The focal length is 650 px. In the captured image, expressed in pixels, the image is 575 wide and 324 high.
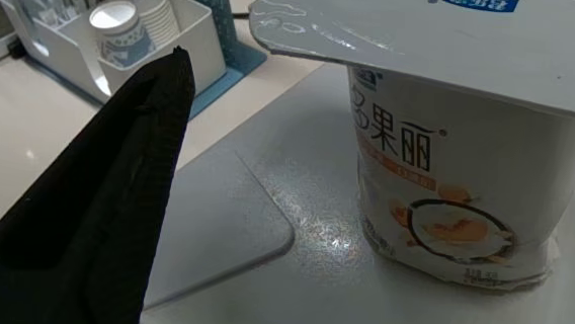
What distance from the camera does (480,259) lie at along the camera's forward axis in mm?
115

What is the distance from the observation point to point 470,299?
0.413 feet

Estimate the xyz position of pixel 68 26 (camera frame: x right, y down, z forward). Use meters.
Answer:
(-0.277, -0.175, 0.875)

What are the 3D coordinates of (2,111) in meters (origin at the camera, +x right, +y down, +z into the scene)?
(-0.380, -0.070, 0.945)

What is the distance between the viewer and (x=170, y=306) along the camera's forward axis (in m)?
0.14

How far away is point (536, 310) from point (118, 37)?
754 millimetres

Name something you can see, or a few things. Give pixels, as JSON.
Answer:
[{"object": "cup", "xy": [477, 70]}]

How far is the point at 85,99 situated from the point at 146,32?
15.9 centimetres

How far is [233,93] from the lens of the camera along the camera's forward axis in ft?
2.97

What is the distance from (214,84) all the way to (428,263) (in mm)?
809

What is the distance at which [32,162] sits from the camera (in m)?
0.88

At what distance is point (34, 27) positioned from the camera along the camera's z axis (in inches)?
37.84

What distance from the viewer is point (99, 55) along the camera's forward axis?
837mm

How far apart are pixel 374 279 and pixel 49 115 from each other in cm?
86.1

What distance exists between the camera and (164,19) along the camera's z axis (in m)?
0.86
